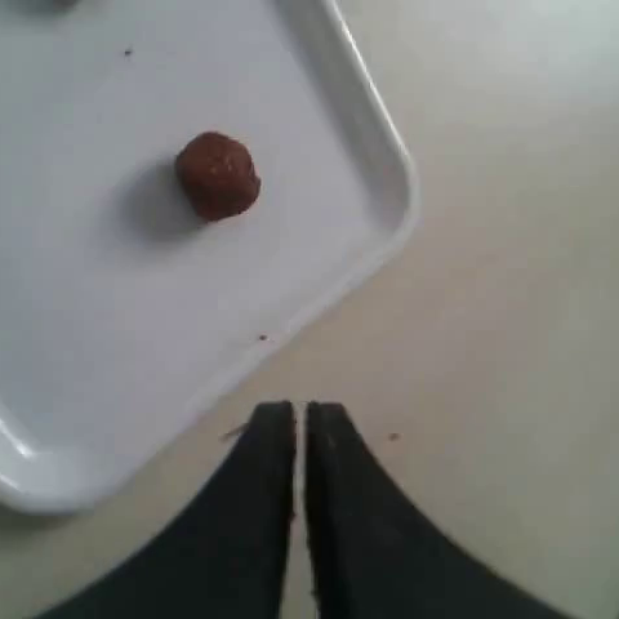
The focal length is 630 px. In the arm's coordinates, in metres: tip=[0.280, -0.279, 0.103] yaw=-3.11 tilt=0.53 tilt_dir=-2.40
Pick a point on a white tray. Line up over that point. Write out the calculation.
White tray: at (72, 319)
Where the gripper would land: (169, 361)
Error right in the image ~ -0.032 m
Error up in the image ~ 0.016 m
Image right, in the arm's axes = (cos(yaw), sin(yaw)) = (cos(-3.11), sin(-3.11)) = (-1.000, -0.032)
Image up, in the arm's axes = (-sin(yaw), cos(yaw)) = (0.032, -1.000)
Move = error right * image right + error up * image up = -0.032 * (-1.000, -0.032) + 0.016 * (0.032, -1.000) = (0.033, -0.015) m
Target = tip + move = (0.280, -0.279) + (0.033, -0.015) = (0.313, -0.294) m
Length of the move = sqrt(0.033**2 + (-0.015)**2) = 0.036 m
Already lined up (within 0.02 m)? 0.036 >= 0.02, so no
